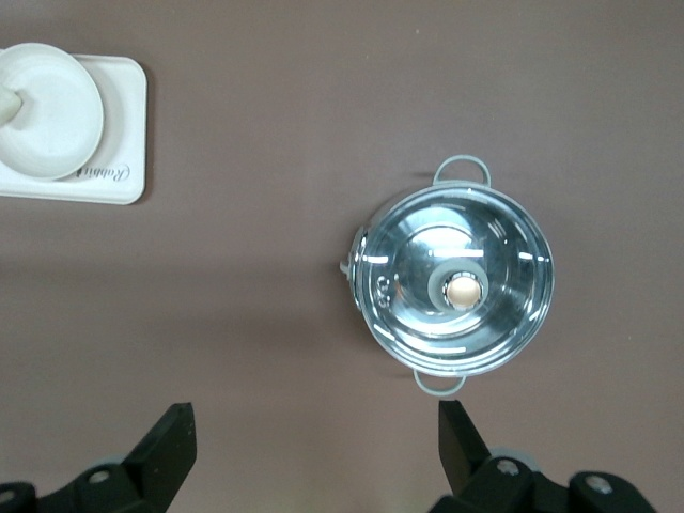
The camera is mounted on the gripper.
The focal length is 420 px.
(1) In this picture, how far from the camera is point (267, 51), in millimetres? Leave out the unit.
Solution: 617
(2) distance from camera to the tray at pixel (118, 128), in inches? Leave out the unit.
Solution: 25.2
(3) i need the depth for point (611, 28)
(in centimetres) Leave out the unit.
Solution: 58.6
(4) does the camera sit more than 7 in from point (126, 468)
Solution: No.
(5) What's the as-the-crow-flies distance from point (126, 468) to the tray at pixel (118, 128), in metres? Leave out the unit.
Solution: 0.657
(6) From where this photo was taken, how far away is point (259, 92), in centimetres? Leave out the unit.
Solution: 62.4
